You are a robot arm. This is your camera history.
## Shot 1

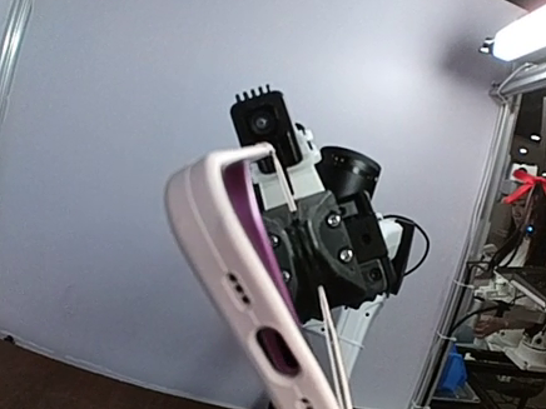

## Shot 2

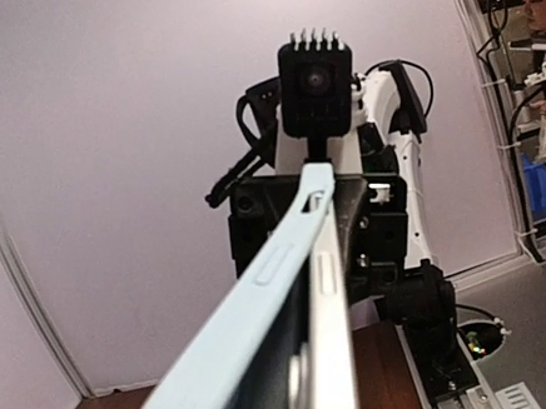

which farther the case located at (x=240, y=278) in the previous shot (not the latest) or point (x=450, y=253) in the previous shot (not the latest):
Point (x=450, y=253) in the previous shot (not the latest).
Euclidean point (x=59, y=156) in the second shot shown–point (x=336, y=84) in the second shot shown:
73.0 centimetres.
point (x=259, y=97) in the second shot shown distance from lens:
30.4 centimetres.
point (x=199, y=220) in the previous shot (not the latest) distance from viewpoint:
7.2 centimetres.
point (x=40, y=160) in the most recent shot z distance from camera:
77.3 centimetres.
